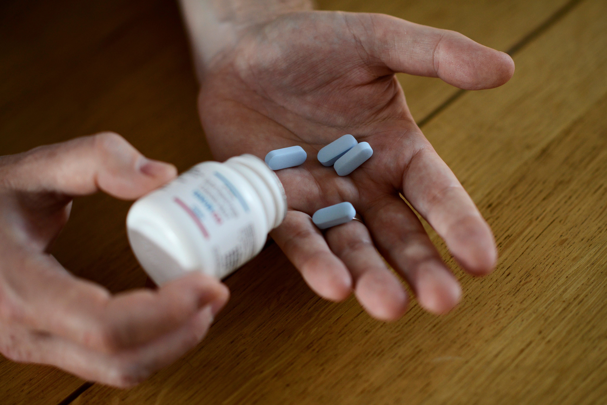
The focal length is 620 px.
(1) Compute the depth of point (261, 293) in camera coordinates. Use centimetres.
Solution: Depth: 25.7 cm.
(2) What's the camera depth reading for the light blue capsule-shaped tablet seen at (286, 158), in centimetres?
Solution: It's about 27.3 cm away.
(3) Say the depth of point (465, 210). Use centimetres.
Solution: Estimated at 22.2 cm.
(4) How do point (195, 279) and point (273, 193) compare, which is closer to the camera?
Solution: That would be point (195, 279).
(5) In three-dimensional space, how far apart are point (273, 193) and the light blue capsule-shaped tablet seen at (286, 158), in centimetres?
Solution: ~5.2 cm
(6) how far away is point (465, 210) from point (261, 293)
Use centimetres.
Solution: Close to 9.0 cm.
